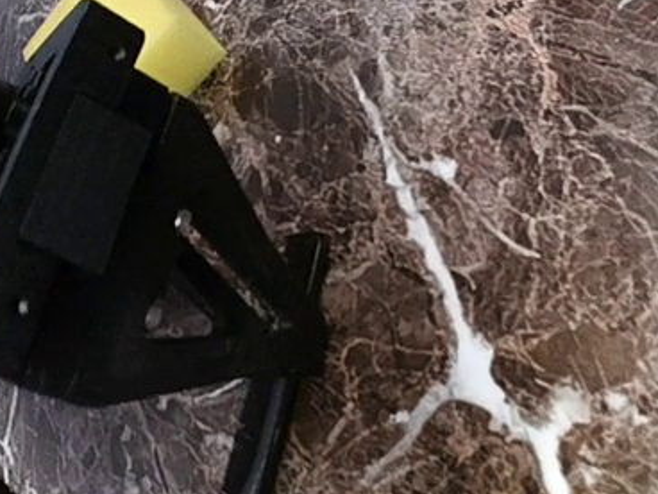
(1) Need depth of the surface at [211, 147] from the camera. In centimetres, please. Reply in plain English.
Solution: In camera coordinates, the surface at [211, 147] has a depth of 13.1 centimetres.
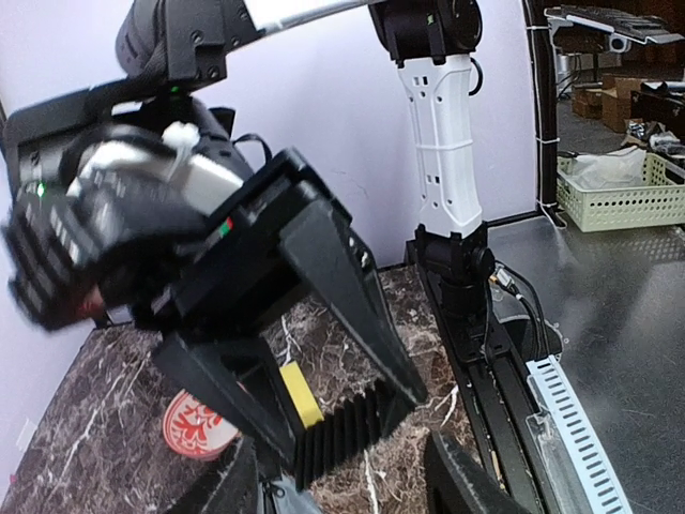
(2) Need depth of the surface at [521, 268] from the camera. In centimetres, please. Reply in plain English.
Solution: In camera coordinates, the surface at [521, 268] has a depth of 53.4 centimetres.
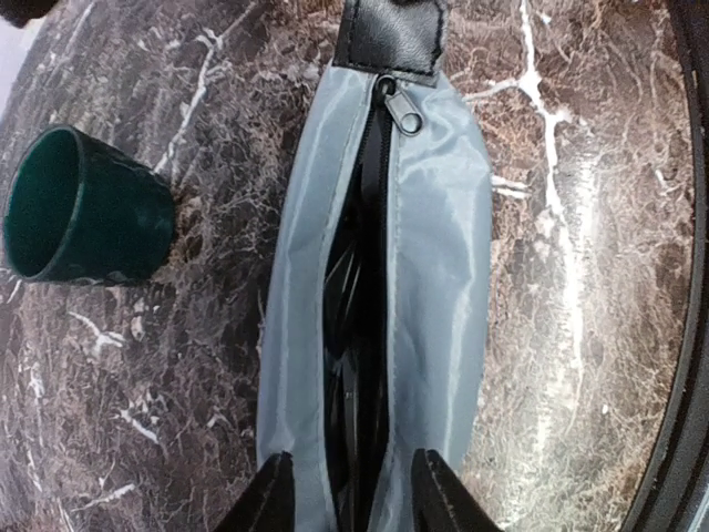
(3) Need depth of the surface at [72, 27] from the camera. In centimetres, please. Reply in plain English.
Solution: In camera coordinates, the surface at [72, 27] has a depth of 30.7 centimetres.
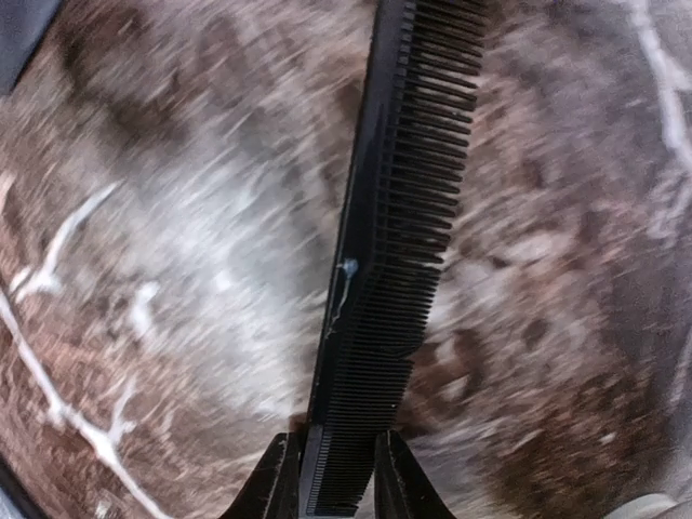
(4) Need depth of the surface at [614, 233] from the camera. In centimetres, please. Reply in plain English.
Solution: In camera coordinates, the surface at [614, 233] has a depth of 7.5 centimetres.
